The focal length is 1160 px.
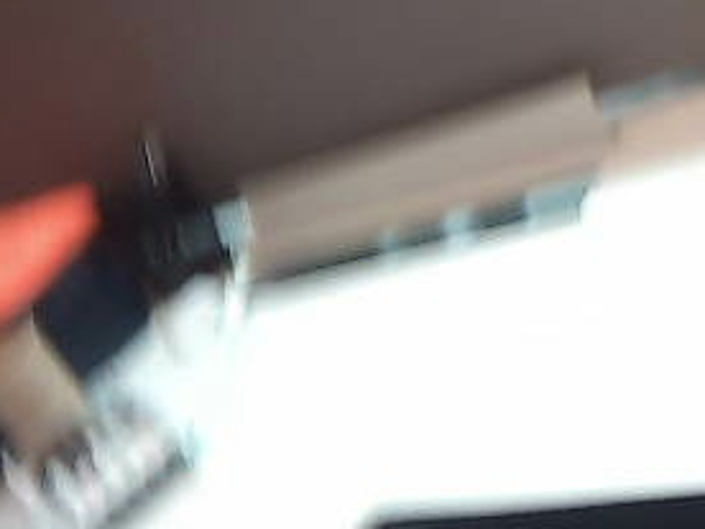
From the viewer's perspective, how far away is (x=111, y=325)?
1.019 m

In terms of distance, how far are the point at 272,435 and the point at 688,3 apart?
397 mm

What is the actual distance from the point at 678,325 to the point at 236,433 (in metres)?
0.326

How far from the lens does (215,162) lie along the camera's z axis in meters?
1.054

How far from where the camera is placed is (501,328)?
2.321 ft

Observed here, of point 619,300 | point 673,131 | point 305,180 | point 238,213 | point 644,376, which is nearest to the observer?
point 644,376

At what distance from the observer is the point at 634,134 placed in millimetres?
811

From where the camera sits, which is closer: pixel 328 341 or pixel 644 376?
pixel 644 376

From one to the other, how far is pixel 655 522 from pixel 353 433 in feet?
0.820

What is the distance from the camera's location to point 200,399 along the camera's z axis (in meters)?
0.867

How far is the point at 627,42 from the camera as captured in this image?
2.616ft

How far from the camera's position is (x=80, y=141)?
3.604 feet

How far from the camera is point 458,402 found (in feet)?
2.205

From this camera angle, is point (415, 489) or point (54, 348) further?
point (54, 348)

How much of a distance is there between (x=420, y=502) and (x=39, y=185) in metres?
0.669

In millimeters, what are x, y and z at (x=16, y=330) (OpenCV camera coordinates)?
(-250, 48, 942)

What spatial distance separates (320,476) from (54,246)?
1.376 ft

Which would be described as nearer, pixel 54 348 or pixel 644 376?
pixel 644 376

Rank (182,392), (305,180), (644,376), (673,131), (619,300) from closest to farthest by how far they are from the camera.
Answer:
(644,376) < (619,300) < (673,131) < (182,392) < (305,180)

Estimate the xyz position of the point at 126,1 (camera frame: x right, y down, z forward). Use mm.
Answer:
(-178, -210, 952)

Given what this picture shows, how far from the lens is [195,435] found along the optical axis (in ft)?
2.693

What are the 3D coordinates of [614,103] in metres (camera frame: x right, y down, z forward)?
(0.199, -0.123, 0.867)

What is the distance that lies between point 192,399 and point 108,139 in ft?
1.032
